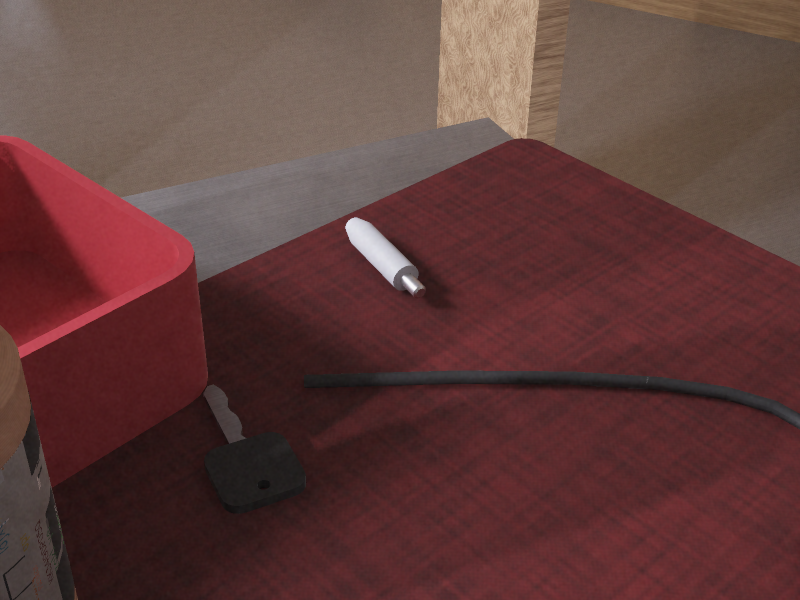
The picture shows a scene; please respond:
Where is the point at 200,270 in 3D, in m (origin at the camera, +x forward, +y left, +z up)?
(0.437, 0.078, 0.012)

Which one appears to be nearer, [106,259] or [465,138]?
[106,259]

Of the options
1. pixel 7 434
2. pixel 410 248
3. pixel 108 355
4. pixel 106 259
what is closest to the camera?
pixel 7 434

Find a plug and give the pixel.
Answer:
(385,257)

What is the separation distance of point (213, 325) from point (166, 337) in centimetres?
5.6

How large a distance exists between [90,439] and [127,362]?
0.027 metres

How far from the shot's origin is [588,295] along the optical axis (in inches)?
16.72

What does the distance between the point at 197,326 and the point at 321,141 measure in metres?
1.990

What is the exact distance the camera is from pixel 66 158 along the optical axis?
2.247m

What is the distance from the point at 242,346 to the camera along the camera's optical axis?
39.7 centimetres

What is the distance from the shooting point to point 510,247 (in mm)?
450

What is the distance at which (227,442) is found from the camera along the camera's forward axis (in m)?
0.355

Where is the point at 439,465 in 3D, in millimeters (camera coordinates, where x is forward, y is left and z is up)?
(351, -12, -52)

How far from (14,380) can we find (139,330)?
0.326 feet

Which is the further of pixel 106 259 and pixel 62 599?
pixel 106 259

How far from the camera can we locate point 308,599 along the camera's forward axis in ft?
1.011

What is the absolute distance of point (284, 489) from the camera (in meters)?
0.337

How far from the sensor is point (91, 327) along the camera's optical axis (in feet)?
1.066
